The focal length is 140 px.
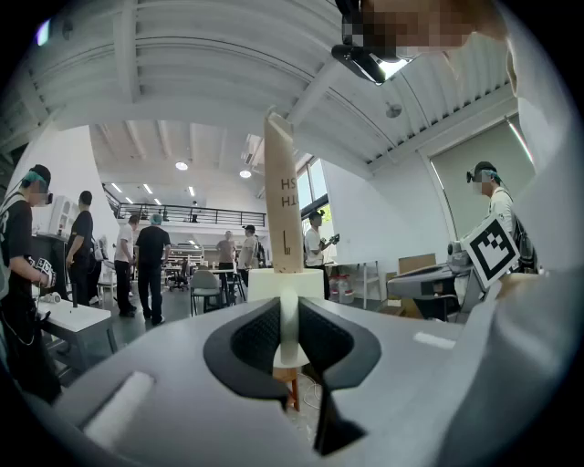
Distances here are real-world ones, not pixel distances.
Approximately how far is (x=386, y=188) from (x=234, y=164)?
23.664 feet

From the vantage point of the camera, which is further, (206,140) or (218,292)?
(206,140)

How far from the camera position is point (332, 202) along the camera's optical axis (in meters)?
3.58

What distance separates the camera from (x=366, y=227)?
2.71 meters

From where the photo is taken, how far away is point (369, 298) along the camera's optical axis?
2336 mm

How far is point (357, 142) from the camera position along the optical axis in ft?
6.58

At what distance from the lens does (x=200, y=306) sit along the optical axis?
2.42 meters

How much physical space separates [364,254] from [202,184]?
816.3 centimetres

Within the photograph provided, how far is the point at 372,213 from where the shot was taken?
2.59 meters

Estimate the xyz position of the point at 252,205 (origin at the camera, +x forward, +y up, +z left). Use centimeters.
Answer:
(813.5, 154.7, 210.4)

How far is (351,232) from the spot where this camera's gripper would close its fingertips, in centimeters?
328.3

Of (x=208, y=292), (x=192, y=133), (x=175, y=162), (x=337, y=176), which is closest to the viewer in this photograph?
(x=208, y=292)

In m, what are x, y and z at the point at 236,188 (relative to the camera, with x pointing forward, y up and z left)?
(7.734, 2.554, 2.987)

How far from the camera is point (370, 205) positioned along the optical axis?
103.45 inches

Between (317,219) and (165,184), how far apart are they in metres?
8.14

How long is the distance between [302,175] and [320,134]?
387.9cm

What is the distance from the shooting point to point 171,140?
4739 mm

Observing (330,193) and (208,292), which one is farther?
(330,193)

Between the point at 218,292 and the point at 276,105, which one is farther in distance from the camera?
the point at 218,292

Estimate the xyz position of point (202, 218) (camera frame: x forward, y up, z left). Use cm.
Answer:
(662.9, 67.1, 451.0)

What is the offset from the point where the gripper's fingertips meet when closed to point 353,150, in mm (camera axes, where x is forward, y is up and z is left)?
(2068, 1555, -1225)

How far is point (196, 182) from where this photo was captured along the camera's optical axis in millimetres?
6581

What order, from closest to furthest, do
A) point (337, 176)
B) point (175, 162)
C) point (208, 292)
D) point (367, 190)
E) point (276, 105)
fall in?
point (276, 105) < point (208, 292) < point (367, 190) < point (337, 176) < point (175, 162)

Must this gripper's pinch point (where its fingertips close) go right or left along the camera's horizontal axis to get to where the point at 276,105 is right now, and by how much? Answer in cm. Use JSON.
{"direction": "left", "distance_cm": 13.3}

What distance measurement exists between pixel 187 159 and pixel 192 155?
82.5cm

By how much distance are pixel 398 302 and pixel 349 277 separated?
1.03 metres

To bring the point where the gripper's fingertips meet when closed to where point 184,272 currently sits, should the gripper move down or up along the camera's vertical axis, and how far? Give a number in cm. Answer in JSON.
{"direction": "down", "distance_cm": 144.3}
